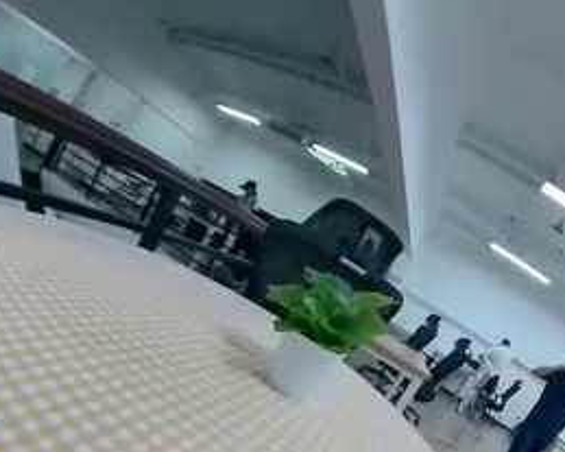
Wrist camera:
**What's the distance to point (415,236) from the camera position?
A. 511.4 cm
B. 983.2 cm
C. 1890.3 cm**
A

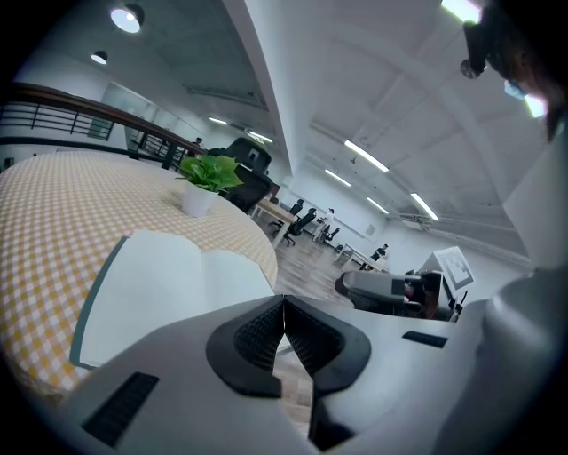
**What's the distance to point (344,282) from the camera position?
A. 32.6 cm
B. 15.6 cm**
B

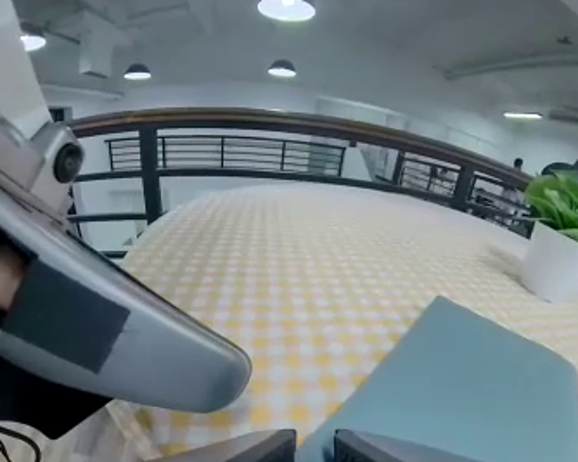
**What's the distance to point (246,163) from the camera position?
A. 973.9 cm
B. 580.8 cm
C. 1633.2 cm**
B

